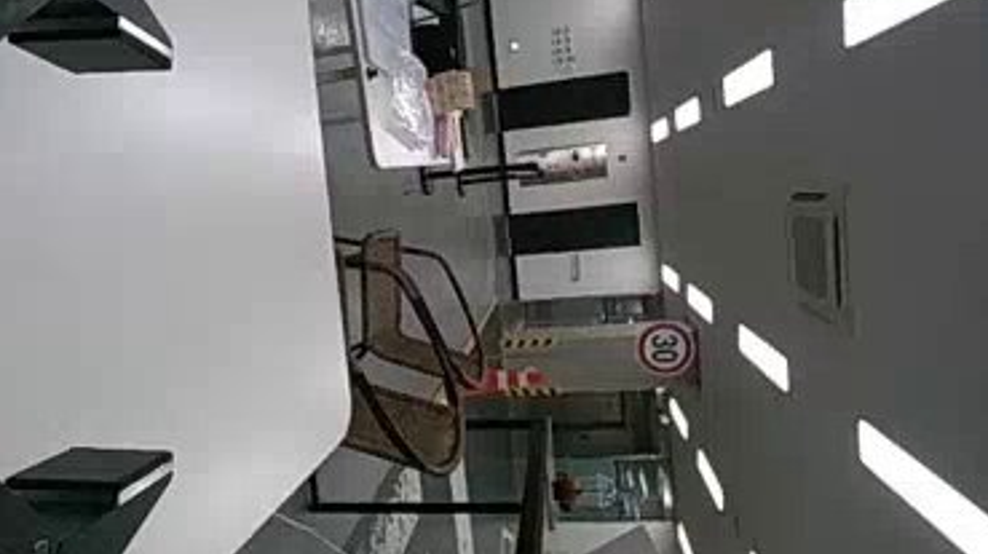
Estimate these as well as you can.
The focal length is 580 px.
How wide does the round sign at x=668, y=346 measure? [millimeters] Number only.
467
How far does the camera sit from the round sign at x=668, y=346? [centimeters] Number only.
464.2
